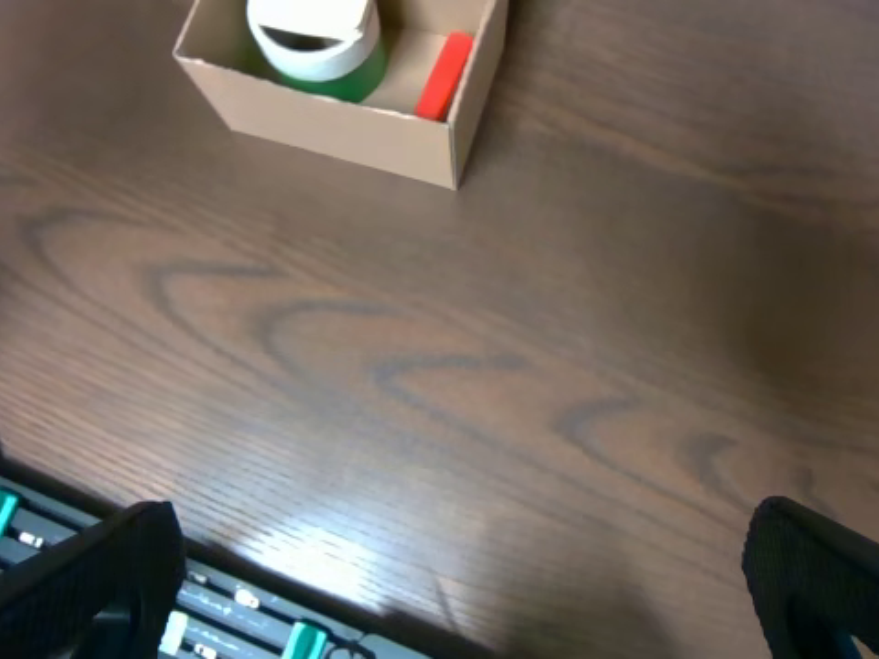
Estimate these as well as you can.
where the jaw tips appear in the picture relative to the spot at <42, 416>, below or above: below
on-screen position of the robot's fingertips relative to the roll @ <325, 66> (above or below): below
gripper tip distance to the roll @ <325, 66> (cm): 40
